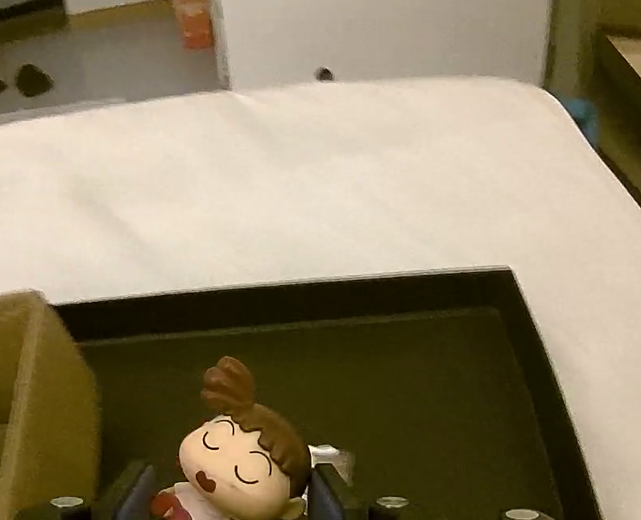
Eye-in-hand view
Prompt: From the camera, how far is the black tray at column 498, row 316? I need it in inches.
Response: 14.1 in

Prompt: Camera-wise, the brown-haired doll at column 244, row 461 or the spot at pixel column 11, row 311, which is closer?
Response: the brown-haired doll at column 244, row 461

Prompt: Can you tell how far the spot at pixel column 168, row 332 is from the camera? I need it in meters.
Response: 0.349 m

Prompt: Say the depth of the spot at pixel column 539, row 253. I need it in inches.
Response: 16.7 in

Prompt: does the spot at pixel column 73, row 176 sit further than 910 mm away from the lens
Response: nope

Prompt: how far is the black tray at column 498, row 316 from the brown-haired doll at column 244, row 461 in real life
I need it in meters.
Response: 0.268 m

